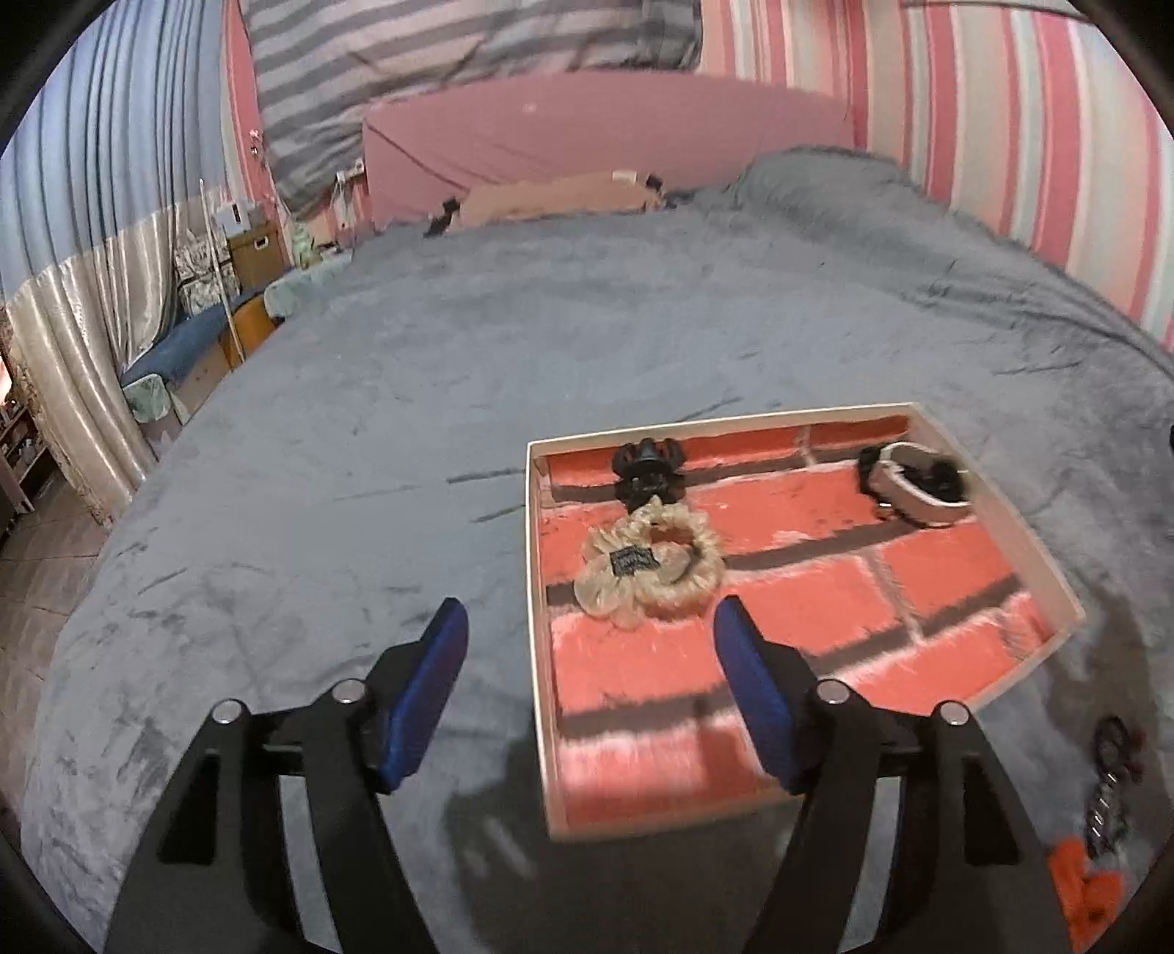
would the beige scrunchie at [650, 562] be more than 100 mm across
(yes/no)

no

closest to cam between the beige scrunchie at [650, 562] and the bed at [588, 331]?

the beige scrunchie

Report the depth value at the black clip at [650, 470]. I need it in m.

0.268 m

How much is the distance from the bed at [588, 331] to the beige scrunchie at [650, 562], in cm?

35.4 cm

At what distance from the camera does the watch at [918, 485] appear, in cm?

26.0 cm

